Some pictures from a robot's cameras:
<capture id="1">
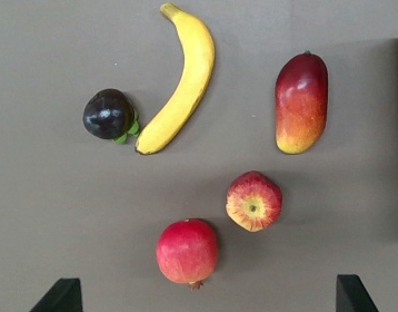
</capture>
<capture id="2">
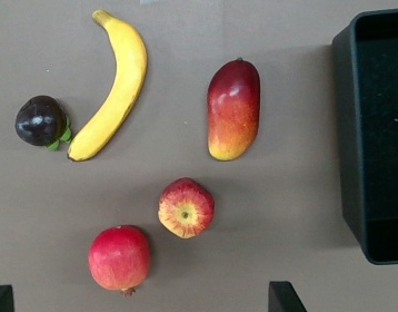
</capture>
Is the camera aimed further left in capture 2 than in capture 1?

No

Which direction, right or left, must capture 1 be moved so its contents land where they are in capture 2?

Left

